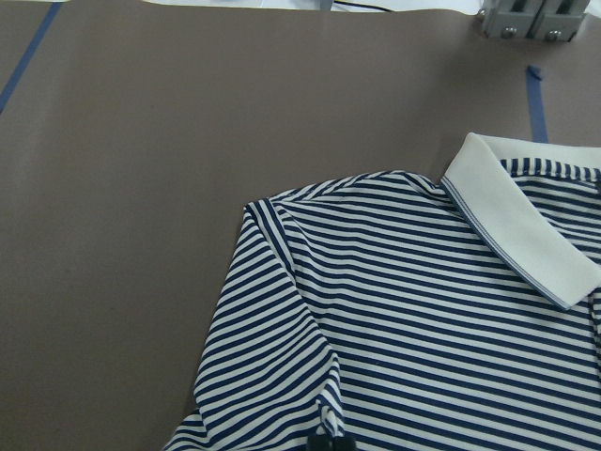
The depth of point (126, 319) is 0.253 m.
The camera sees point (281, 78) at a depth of 0.334 m.
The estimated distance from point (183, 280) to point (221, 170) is 0.081 m.
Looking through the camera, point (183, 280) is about 0.263 m away.
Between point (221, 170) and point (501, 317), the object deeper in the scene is point (221, 170).
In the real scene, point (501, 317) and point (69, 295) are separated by 0.251 m, point to point.
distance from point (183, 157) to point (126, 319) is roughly 0.116 m
